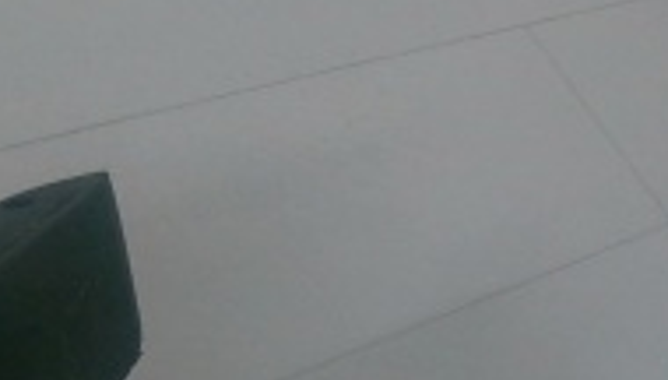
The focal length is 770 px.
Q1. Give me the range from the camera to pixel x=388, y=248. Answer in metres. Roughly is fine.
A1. 0.22

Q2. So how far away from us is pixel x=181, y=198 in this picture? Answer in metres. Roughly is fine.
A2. 0.22

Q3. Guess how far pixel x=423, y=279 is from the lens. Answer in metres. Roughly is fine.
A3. 0.21

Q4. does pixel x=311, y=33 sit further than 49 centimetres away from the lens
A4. No.

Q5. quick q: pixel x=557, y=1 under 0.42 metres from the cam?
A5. Yes.

